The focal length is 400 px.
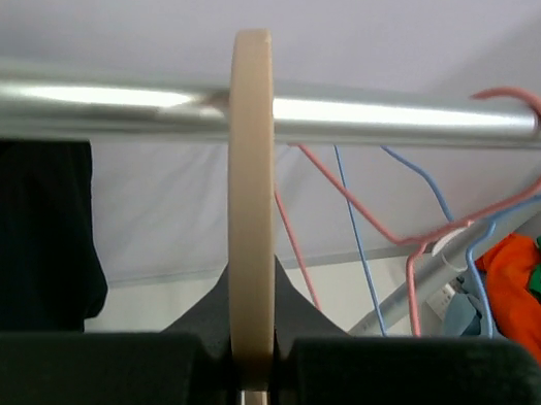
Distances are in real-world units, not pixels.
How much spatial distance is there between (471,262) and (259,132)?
0.823 ft

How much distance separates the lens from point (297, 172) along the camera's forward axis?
0.524 m

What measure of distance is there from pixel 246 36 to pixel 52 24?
0.276m

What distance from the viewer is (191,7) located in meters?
0.311

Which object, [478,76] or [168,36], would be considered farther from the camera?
[478,76]

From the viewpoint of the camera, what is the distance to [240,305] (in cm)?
6.9

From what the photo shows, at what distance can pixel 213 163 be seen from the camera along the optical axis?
457mm

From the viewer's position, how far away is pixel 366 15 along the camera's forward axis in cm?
36.8

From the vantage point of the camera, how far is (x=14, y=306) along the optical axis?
276mm

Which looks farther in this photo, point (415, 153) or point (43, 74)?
point (415, 153)

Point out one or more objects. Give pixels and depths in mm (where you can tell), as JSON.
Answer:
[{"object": "rail", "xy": [81, 103], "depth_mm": 100}, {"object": "beige hanger", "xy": [252, 191]}]

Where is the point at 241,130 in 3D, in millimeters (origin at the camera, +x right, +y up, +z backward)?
(-5, 13, -71)

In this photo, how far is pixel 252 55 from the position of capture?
7.6cm

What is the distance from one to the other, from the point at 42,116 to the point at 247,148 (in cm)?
6.1

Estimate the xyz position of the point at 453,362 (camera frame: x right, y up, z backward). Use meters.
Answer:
(0.015, -0.013, -0.033)

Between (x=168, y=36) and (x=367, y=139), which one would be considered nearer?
(x=367, y=139)

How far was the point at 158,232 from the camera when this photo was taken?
0.531 m

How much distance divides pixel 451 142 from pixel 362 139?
4.2 centimetres
